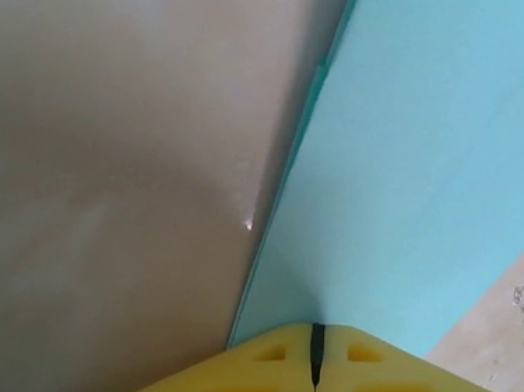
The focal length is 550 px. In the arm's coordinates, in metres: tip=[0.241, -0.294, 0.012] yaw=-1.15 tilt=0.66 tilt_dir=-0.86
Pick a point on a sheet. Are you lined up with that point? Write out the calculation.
Sheet: at (488, 95)
Where the gripper would land if lowered straight down: (308, 349)
Offset right in the image ≈ 0.038 m
Offset up in the image ≈ 0.042 m
Image right, in the arm's axes = (cos(yaw), sin(yaw)) = (cos(-1.15), sin(-1.15)) = (0.408, -0.913)
Image up, in the arm's axes = (-sin(yaw), cos(yaw)) = (0.913, 0.408)
Move = offset right · image right + offset up · image up = 0.038 · (0.408, -0.913) + 0.042 · (0.913, 0.408) = (0.054, -0.018) m
Target = tip + move = (0.241, -0.294) + (0.054, -0.018) = (0.295, -0.312) m
Length of the move = √(0.054² + (-0.018)²) = 0.057 m
Lined up (within 0.02 m)? 0.057 ≥ 0.02, so no
